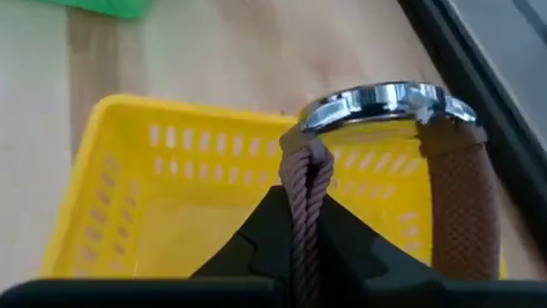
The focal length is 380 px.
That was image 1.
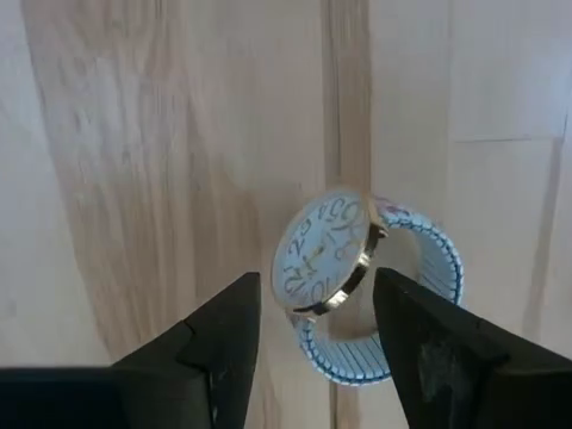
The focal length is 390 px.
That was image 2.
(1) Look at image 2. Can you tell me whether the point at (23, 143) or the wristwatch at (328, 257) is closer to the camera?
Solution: The wristwatch at (328, 257).
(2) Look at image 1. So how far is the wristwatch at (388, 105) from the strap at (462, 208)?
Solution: 4.5 centimeters.
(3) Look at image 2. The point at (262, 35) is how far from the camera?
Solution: 12.4 centimeters.
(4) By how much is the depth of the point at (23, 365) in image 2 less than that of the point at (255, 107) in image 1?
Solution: 7.4 centimeters.
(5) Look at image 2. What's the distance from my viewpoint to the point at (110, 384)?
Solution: 3.4 centimeters.
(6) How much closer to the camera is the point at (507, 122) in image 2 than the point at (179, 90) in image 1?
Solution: 7.4 centimeters.
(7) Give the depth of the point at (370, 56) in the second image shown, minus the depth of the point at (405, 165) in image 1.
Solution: -3.8 centimeters.
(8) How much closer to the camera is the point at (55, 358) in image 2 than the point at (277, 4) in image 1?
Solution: 11.3 centimeters.
